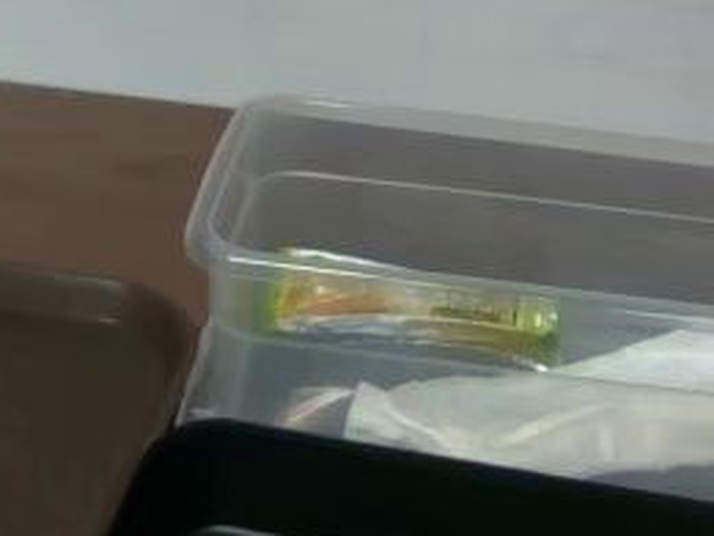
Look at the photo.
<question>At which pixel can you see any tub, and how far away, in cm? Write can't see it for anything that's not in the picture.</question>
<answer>(x=638, y=207), 39.0 centimeters</answer>
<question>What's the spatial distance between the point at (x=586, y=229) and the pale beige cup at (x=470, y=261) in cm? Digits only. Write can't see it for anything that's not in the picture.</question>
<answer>can't see it</answer>
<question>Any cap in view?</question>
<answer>no</answer>
